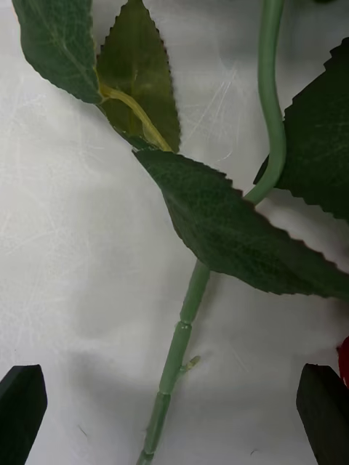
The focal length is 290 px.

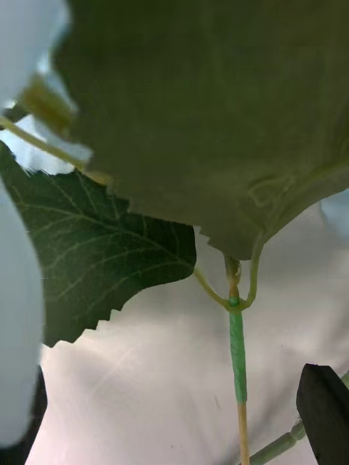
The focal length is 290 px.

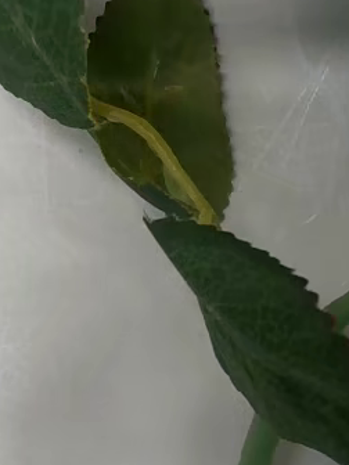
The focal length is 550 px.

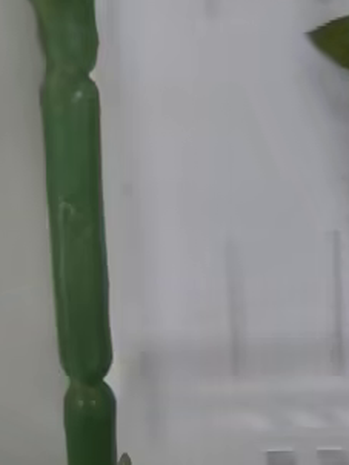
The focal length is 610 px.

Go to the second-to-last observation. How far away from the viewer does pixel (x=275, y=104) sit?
~10.7 cm.

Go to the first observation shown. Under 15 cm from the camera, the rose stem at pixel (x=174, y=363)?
Yes.

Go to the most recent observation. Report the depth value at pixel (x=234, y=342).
~31.3 cm.

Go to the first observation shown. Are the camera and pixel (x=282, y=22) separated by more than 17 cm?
No.

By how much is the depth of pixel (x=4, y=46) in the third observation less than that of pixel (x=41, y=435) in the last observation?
24.8 cm.

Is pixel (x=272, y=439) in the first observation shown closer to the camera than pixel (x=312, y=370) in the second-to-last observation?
No.

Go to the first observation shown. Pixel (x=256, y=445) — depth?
~12.7 cm.

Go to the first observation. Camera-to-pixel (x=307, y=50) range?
~9.1 cm.

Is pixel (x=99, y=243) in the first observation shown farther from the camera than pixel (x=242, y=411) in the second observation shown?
No.

